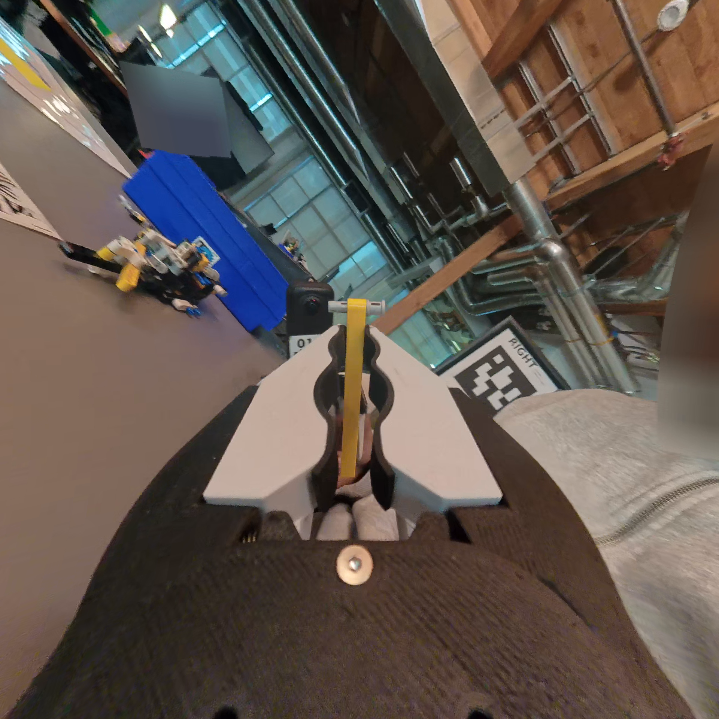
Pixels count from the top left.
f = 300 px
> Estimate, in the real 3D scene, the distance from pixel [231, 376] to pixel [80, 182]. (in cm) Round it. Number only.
27
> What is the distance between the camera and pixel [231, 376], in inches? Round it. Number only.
13
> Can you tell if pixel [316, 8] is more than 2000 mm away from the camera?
Yes.
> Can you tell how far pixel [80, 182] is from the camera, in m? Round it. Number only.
0.33
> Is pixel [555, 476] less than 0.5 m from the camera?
Yes.
